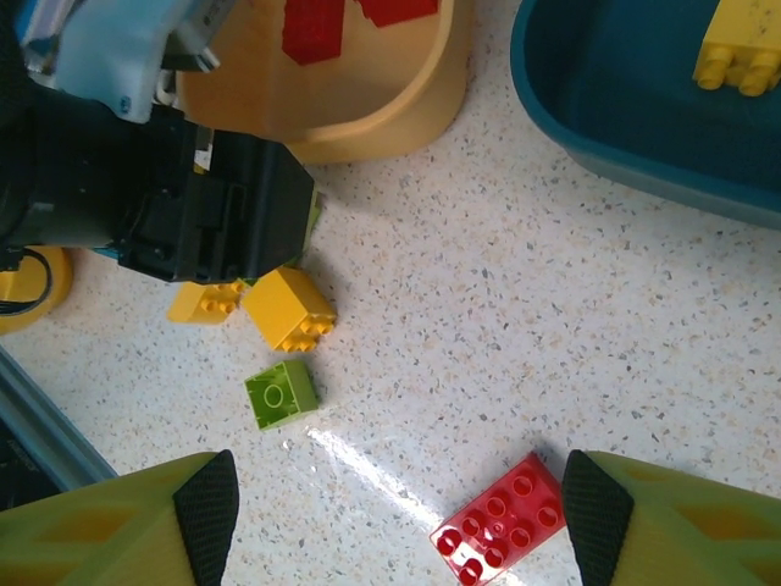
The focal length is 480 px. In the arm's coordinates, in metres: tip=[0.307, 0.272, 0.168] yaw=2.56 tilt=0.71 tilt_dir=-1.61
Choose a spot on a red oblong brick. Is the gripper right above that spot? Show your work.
Red oblong brick: at (500, 520)
Where the gripper would land: (527, 405)
Offset right in the picture ≈ -0.012 m
Offset up in the picture ≈ -0.051 m
Picture right, in the arm's axes = (cos(yaw), sin(yaw)) = (cos(2.56), sin(2.56)) = (-0.836, 0.549)
Picture up, in the arm's axes = (-sin(yaw), cos(yaw)) = (-0.549, -0.836)
Move = offset right * picture right + offset up * picture up = -0.012 * (-0.836, 0.549) + (-0.051) * (-0.549, -0.836) = (0.038, 0.036) m
Goal = tip + move = (0.307, 0.272) + (0.038, 0.036) = (0.345, 0.308) m
Distance to move = sqrt(0.038^2 + 0.036^2) = 0.052 m
Lined up (within 0.02 m)? 0.052 >= 0.02, so no
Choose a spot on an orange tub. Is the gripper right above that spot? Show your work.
Orange tub: at (366, 104)
Where the gripper would land: (527, 405)
Offset right in the picture ≈ -0.086 m
Offset up in the picture ≈ 0.176 m
Picture right, in the arm's axes = (cos(yaw), sin(yaw)) = (cos(2.56), sin(2.56)) = (-0.836, 0.549)
Picture up, in the arm's axes = (-sin(yaw), cos(yaw)) = (-0.549, -0.836)
Move = offset right * picture right + offset up * picture up = -0.086 * (-0.836, 0.549) + 0.176 * (-0.549, -0.836) = (-0.025, -0.194) m
Goal = tip + move = (0.307, 0.272) + (-0.025, -0.194) = (0.282, 0.078) m
Distance to move = sqrt((-0.025)^2 + (-0.194)^2) = 0.196 m
Lined up (within 0.02 m)? 0.196 >= 0.02, so no
